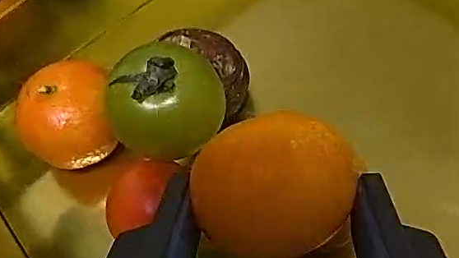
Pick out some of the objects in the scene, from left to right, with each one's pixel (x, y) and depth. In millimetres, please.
- red tomato: [132, 200]; 140 mm
- green tomato: [165, 101]; 135 mm
- dark brown mushroom: [230, 66]; 180 mm

